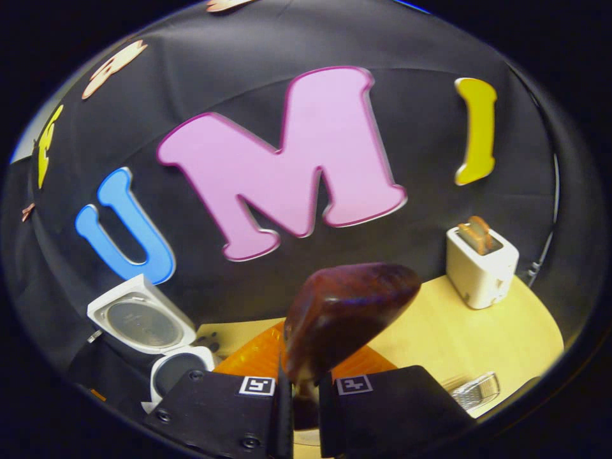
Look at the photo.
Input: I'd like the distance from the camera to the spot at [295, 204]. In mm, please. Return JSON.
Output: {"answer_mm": 330}
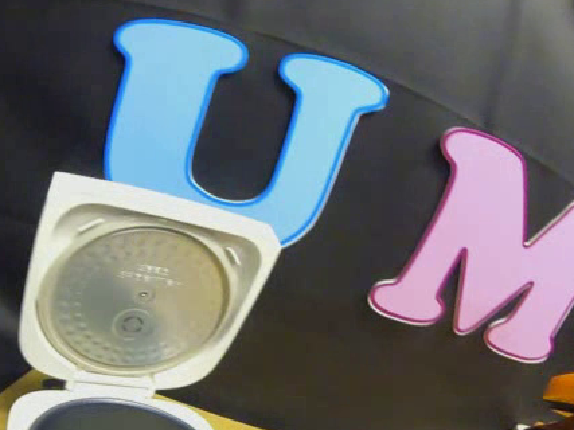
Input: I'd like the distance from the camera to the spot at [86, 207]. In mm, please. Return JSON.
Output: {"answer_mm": 344}
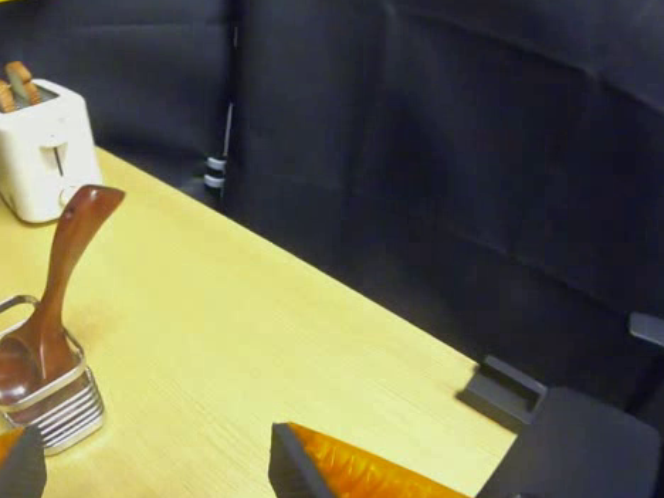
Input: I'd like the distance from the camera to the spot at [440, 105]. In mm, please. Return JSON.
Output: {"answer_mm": 608}
